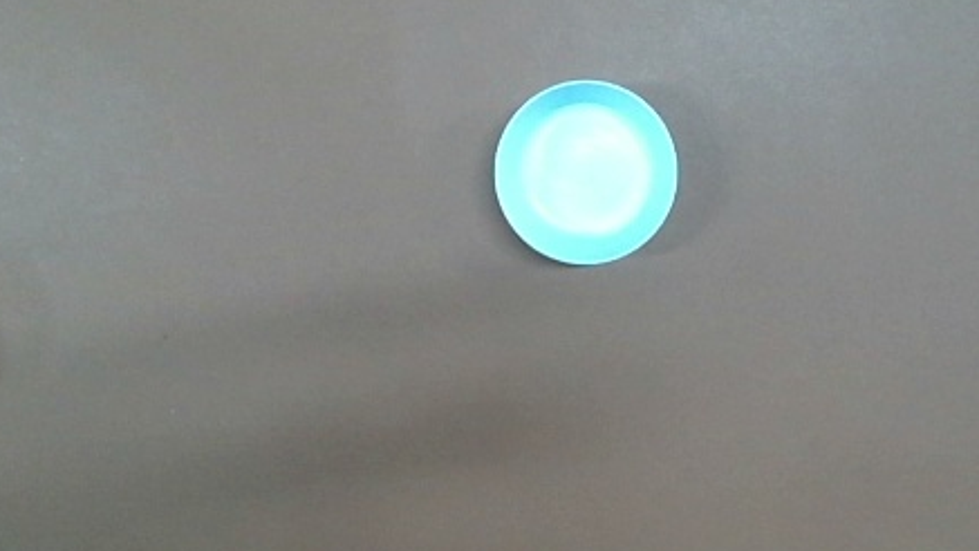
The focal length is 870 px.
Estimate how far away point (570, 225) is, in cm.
61.4
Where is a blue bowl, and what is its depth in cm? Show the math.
Position in the image: (585, 162)
Opposite edges: (586, 81), (586, 263)
Apparent size = 263 - 81 = 182 px
True size ≈ 12.3 cm
Distance = focal length × true size / apparent size = 870 × 12.3 / 182 = 58.8 cm
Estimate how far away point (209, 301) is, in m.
0.636
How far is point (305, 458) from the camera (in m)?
0.656
